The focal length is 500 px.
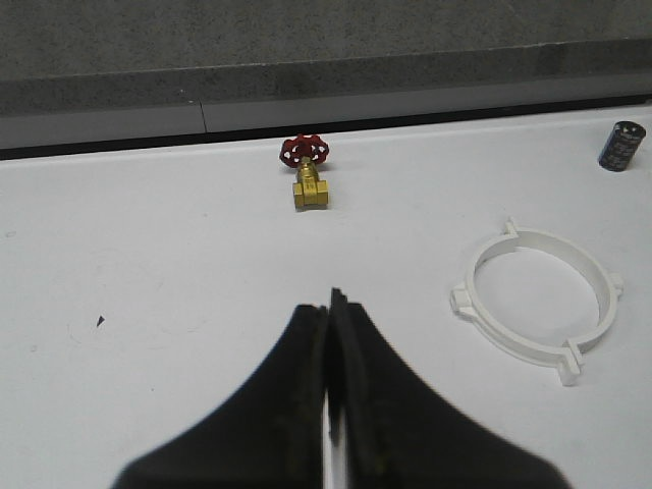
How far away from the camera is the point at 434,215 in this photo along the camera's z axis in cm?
49.5

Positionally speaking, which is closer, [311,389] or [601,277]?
[311,389]

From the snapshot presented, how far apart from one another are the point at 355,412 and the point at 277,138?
527 mm

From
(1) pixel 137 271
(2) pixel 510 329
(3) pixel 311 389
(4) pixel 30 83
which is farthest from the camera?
(4) pixel 30 83

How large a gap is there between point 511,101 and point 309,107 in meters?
0.242

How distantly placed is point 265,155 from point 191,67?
4.69 inches

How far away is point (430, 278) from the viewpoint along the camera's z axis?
1.452ft

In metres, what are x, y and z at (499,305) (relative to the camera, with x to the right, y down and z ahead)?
(0.146, 0.070, 0.423)

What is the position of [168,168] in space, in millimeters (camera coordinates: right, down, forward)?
(-173, -58, 547)

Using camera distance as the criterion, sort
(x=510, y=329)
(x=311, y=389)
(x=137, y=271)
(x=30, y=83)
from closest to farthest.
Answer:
(x=311, y=389) < (x=510, y=329) < (x=137, y=271) < (x=30, y=83)

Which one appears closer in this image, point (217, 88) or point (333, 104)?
point (217, 88)

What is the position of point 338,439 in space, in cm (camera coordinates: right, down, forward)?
(0.2, 4.3, 9.8)

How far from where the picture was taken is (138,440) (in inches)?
13.73

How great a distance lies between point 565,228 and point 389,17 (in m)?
0.300

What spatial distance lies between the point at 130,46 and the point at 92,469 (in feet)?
1.332

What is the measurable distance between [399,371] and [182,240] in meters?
0.416

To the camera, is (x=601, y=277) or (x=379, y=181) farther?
(x=379, y=181)

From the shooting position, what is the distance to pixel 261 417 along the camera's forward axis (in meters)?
0.070

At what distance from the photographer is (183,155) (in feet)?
1.849

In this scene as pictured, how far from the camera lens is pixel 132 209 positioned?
0.504 m

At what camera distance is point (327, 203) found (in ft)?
1.646

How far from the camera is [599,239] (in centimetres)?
46.4

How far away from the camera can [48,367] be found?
1.271ft
